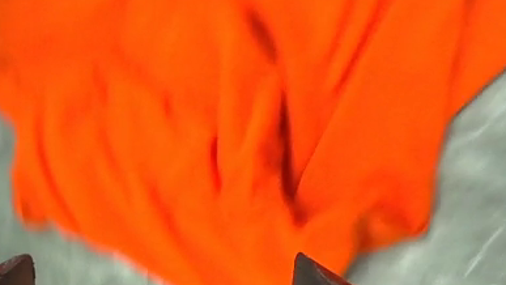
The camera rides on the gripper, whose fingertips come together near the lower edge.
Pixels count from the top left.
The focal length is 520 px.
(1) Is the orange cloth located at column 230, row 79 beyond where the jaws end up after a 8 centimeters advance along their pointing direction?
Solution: yep
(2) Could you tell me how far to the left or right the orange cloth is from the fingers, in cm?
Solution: 3.3 centimeters to the right
